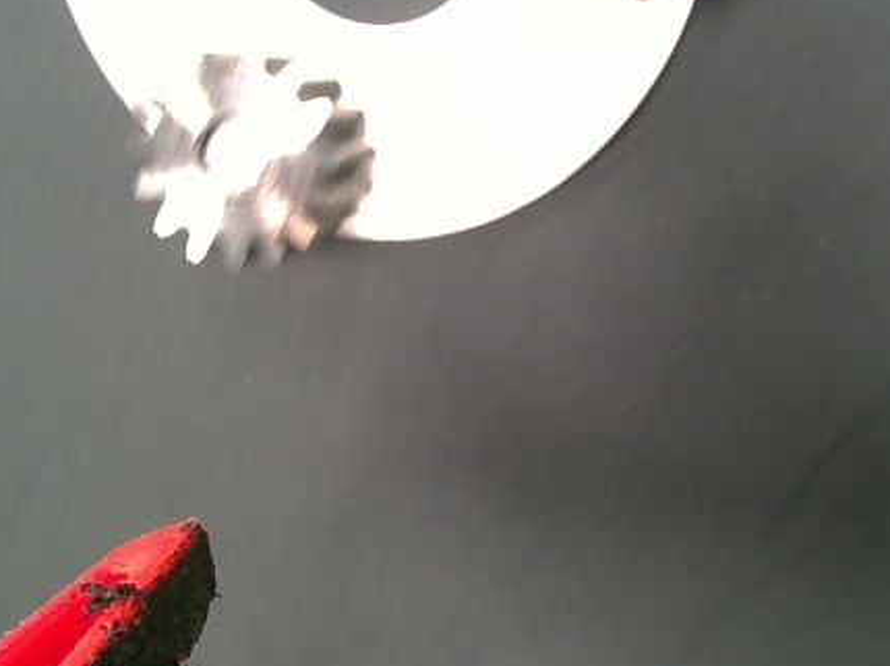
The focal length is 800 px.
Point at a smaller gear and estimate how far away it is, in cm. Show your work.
Pixel: (265, 174)
Endpoints: (143, 162), (371, 162)
Apparent span = 371 − 143 = 228 px
Actual span ≈ 4.4 cm
Depth = focal length × actual span / apparent span = 800 × 4.4 / 228 = 15.4 cm
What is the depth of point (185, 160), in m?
0.151
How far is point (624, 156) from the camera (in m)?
0.177
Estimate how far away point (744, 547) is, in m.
0.210
